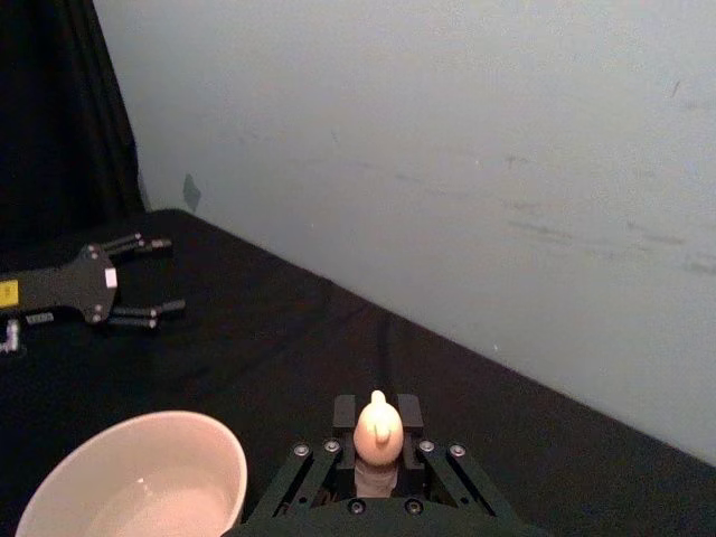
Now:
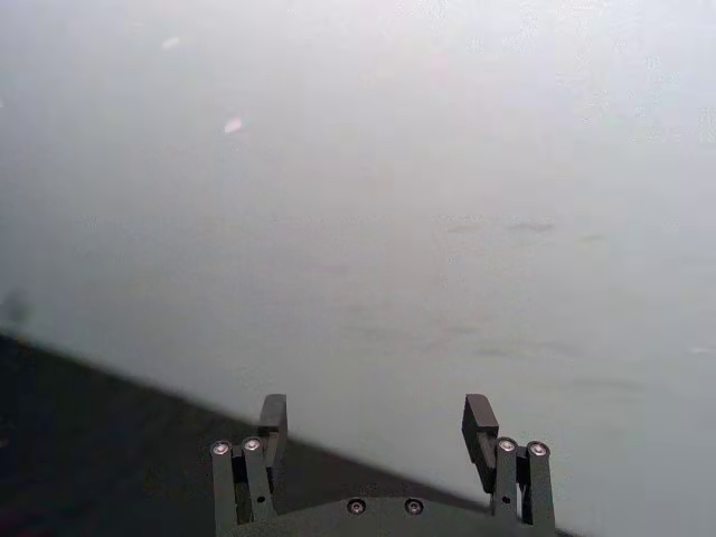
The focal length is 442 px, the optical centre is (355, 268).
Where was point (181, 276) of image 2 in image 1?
[336, 162]
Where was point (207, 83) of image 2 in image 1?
out of view
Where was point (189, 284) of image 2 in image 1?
[343, 170]
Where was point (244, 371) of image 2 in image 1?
[393, 263]
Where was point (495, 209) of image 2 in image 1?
out of view
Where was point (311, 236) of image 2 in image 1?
[483, 116]
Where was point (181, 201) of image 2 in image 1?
[339, 79]
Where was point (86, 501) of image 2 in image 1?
[252, 361]
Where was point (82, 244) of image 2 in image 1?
[244, 127]
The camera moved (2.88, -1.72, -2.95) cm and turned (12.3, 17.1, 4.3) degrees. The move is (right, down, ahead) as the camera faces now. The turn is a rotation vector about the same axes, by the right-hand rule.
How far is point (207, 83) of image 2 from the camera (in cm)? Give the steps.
Same point in image 1: out of view, so can't triangulate
Depth by eye: about 46.3 cm
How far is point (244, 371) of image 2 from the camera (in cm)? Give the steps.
Same point in image 1: (393, 263)
Lens distortion: small
Without the rotation = (393, 263) rotated by (-12.3, -17.1, -4.3) degrees = (262, 363)
Parallax in x = 262 - 244 = 18 px
Pixels from centre = 262 - 355 = -93 px
Depth = (focal length * move right - pixels from centre * move ahead) / parallax = (442 * 2.88 - (-93) * (-2.95)) / 18 = (1272.96 - 274.35) / 18 = 998.61 / 18 = 55.5 cm
